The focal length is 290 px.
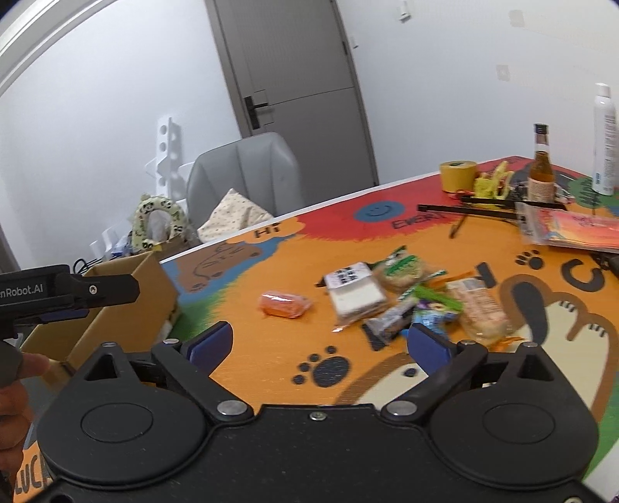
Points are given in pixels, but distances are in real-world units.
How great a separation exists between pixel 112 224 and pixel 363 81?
2.100 m

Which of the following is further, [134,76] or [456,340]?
[134,76]

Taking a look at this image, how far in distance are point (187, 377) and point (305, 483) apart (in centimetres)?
4.4

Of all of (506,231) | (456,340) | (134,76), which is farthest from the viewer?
(134,76)

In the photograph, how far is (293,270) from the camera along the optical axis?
16.54 inches

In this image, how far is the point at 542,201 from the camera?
0.377m

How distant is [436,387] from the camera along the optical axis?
6.5 cm

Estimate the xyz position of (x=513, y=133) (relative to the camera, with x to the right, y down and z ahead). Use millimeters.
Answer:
(628, -392, 710)

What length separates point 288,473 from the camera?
0.129ft

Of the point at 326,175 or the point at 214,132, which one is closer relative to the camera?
the point at 214,132

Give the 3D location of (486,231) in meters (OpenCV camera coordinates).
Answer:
(0.249, -0.035, 0.376)

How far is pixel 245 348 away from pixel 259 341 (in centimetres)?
1.8

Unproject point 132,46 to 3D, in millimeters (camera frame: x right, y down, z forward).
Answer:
(-1293, -1458, 1300)

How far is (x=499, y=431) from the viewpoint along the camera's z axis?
0.140 feet

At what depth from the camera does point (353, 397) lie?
21.8 cm

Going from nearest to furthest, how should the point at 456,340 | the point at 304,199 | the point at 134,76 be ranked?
the point at 456,340
the point at 304,199
the point at 134,76

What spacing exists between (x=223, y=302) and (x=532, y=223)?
0.453 metres

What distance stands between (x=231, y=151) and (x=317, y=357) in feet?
3.490

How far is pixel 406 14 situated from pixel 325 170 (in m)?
1.258

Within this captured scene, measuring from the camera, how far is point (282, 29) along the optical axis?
1.515m

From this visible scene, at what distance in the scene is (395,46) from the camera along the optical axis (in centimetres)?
114.0

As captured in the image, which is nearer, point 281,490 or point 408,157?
point 281,490

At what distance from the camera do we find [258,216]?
3.586 ft
